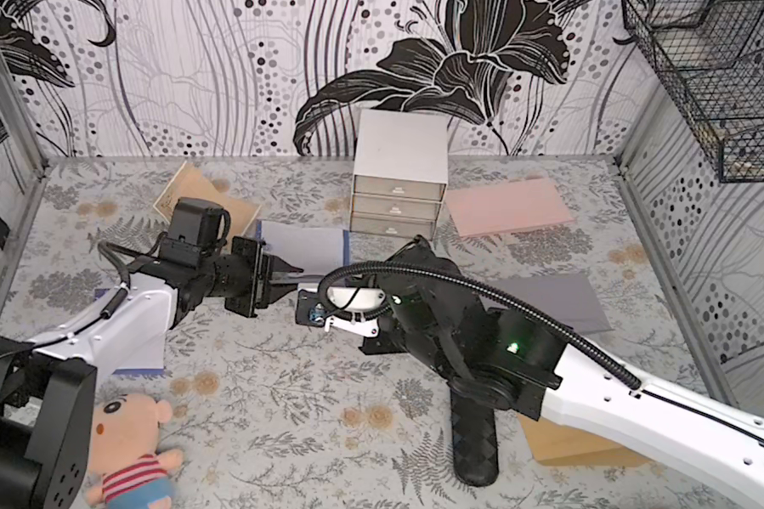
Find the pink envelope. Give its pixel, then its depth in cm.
(510, 205), 116.1 cm
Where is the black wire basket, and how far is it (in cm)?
(750, 61), 91.2 cm
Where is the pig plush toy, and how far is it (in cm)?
(132, 489), 78.2 cm
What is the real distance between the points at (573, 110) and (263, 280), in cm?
74.9
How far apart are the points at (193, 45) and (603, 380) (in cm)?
83.8
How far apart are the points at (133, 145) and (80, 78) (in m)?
0.174
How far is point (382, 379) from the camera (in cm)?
94.3
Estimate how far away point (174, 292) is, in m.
0.652
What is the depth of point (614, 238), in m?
1.116
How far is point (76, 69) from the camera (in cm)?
110.7
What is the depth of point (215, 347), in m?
0.979
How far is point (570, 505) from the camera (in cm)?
82.5
